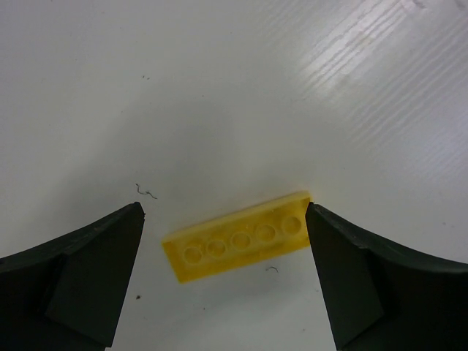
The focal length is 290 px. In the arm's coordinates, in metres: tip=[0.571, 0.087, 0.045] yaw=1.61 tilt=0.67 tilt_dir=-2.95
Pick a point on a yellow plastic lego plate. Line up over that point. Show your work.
Yellow plastic lego plate: pixel (251, 235)
Spot straight below the gripper: (230, 197)
Error right in the picture ≈ 0.013 m
Error up in the picture ≈ -0.022 m
Picture right, in the arm's axes = (cos(yaw), sin(yaw)) = (cos(1.61), sin(1.61)) = (-0.039, 0.999)
Picture up, in the arm's axes = (-sin(yaw), cos(yaw)) = (-0.999, -0.039)
Move = error right × picture right + error up × picture up = 0.013 × (-0.039, 0.999) + (-0.022) × (-0.999, -0.039) = (0.021, 0.014) m
New position = tip + move = (0.571, 0.087) + (0.021, 0.014) = (0.592, 0.101) m
Distance to move = √(0.021² + 0.014²) = 0.025 m
Already lined up (within 0.02 m)? 0.025 ≥ 0.02, so no
